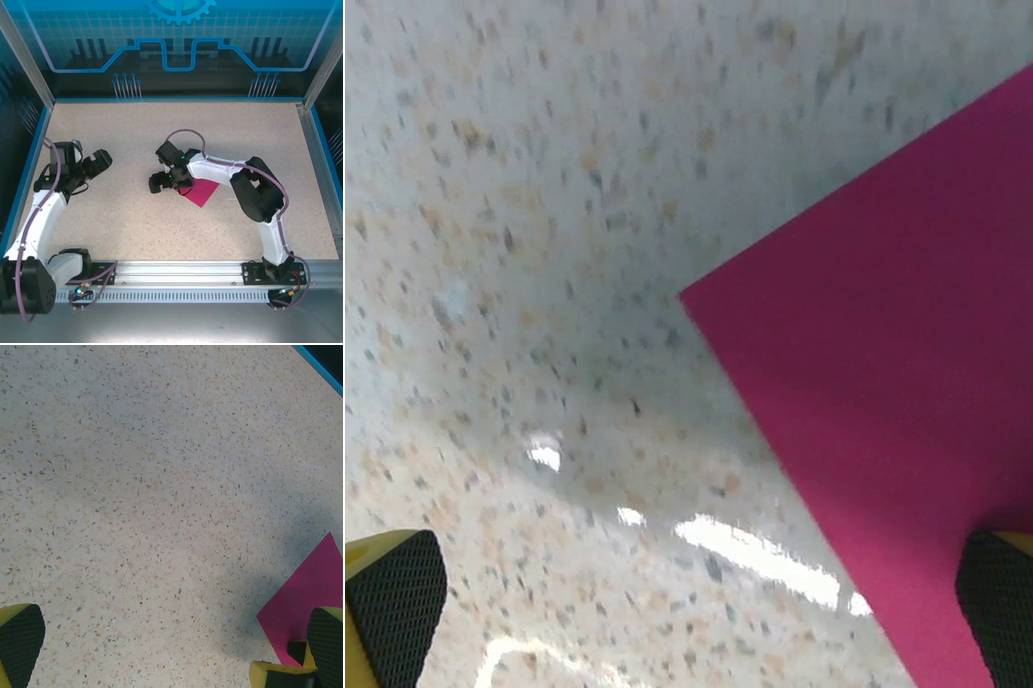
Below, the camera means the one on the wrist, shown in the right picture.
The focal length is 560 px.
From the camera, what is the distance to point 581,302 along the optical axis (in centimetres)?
10.4

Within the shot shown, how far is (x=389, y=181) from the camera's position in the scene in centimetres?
11.1

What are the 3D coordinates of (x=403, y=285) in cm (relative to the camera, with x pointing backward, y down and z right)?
(-11.5, -1.2, -5.8)

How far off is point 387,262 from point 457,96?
3.7 centimetres

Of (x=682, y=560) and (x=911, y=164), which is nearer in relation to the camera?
(x=911, y=164)

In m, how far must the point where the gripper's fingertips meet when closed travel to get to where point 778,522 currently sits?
0.02

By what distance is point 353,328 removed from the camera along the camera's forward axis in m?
0.12

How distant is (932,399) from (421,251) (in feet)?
0.32

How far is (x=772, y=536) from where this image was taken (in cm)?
10.1

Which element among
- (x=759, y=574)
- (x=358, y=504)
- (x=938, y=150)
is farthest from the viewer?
(x=358, y=504)

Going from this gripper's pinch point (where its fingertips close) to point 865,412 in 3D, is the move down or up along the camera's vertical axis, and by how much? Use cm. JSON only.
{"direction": "up", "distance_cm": 2.4}

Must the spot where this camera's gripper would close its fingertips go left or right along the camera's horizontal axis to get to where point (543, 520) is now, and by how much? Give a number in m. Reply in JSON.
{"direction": "left", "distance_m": 0.032}

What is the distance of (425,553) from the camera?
8.8cm

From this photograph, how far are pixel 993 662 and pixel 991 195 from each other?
2.76 inches

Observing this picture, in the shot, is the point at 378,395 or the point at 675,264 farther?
the point at 378,395

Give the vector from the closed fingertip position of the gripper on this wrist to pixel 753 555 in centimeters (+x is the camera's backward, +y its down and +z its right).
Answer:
(-1.0, 0.4, 1.0)

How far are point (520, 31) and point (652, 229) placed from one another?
4.1 cm

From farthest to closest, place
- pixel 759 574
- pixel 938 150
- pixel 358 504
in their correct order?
pixel 358 504 > pixel 759 574 > pixel 938 150

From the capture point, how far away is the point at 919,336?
8.7 centimetres

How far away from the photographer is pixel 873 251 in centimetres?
8.7

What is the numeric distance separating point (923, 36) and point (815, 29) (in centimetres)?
1.5

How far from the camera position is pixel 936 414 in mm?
89

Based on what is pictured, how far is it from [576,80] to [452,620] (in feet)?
0.39

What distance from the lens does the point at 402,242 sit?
0.11 m

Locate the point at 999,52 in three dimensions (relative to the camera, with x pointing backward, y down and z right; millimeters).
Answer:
(-77, -41, 43)

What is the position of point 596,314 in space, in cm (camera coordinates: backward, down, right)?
(-10.3, -0.5, -1.7)
